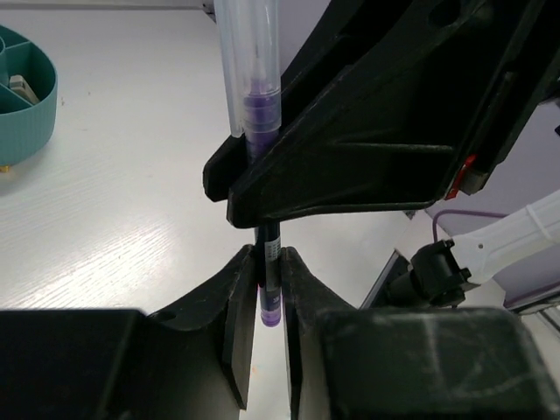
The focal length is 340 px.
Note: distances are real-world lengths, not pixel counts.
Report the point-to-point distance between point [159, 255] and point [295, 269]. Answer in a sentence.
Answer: The segment joining point [159, 255] and point [295, 269] has a length of 34.1 cm.
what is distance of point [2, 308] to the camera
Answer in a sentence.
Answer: Point [2, 308] lies at roughly 30.9 cm from the camera.
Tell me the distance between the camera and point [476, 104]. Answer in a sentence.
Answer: From the viewpoint of this photo, point [476, 104] is 10.5 cm away.
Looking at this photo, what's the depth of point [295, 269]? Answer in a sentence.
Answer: Point [295, 269] appears at a camera distance of 11.2 cm.
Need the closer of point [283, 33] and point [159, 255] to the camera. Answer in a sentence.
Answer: Measured from the camera, the closer of point [283, 33] and point [159, 255] is point [159, 255].
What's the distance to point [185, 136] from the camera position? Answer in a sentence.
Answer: The range from the camera to point [185, 136] is 54.8 cm.
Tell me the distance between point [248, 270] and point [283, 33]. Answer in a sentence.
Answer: The distance separating point [248, 270] and point [283, 33] is roughly 81.0 cm.
